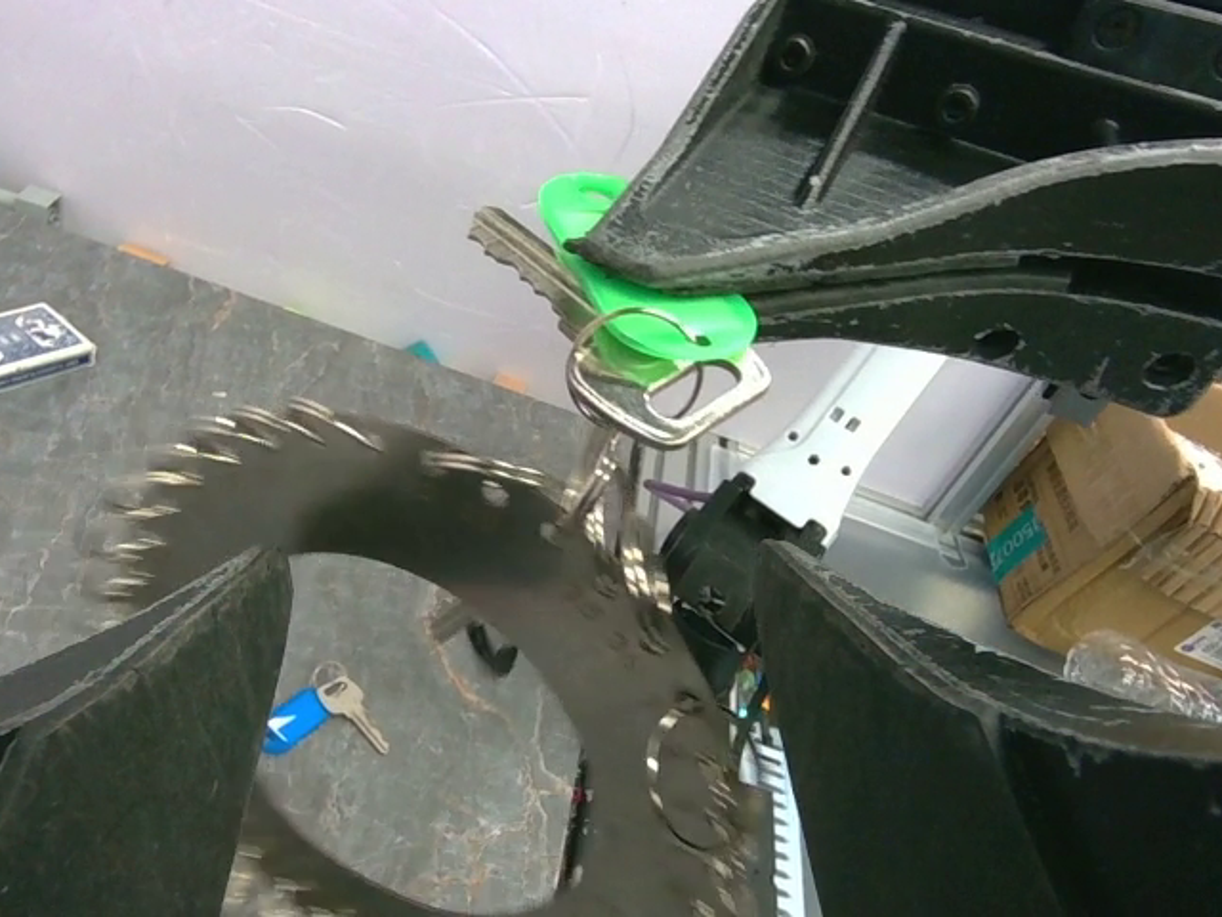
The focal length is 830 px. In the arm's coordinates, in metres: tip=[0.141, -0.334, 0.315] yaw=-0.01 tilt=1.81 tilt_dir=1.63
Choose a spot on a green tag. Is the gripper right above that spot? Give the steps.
Green tag: pixel (716, 319)
Spot straight below the gripper: (519, 564)
Offset right in the image ≈ 0.013 m
Offset up in the image ≈ -0.006 m (measured parallel to the ground, though from here the point appears above the landing spot)
Image right, in the arm's axes = (cos(yaw), sin(yaw)) = (cos(-0.01), sin(-0.01)) = (1.000, -0.010)
Image up, in the arm's axes = (-sin(yaw), cos(yaw)) = (0.010, 1.000)
Move = offset right * image right + offset up * image up = 0.013 * (1.000, -0.010) + (-0.006) * (0.010, 1.000) = (0.013, -0.006) m
Target = tip + move = (0.141, -0.334) + (0.013, -0.006) = (0.154, -0.340) m
Length of the move = sqrt(0.013^2 + (-0.006)^2) = 0.014 m
Lined up (within 0.02 m)? 0.014 < 0.02, so yes
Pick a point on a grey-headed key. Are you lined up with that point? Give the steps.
Grey-headed key: pixel (340, 696)
Spot straight below the gripper: (519, 564)
Offset right in the image ≈ -0.031 m
Offset up in the image ≈ 0.186 m (measured parallel to the ground, though from here the point appears below the landing spot)
Image right, in the arm's axes = (cos(yaw), sin(yaw)) = (cos(-0.01), sin(-0.01)) = (1.000, -0.010)
Image up, in the arm's axes = (-sin(yaw), cos(yaw)) = (0.010, 1.000)
Move = offset right * image right + offset up * image up = -0.031 * (1.000, -0.010) + 0.186 * (0.010, 1.000) = (-0.029, 0.186) m
Target = tip + move = (0.141, -0.334) + (-0.029, 0.186) = (0.112, -0.148) m
Length of the move = sqrt((-0.029)^2 + 0.186^2) = 0.188 m
Lined up (within 0.02 m)? 0.188 >= 0.02, so no
